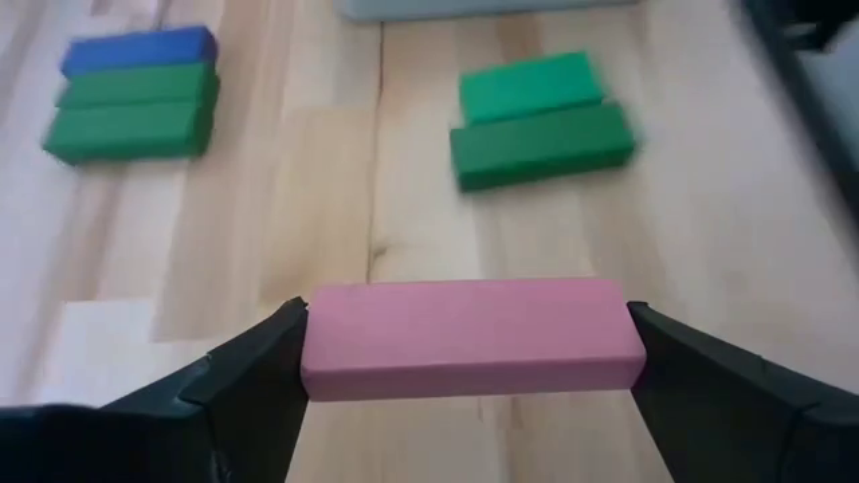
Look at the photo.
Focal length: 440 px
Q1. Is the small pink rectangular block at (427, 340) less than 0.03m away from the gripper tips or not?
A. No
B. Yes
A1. B.

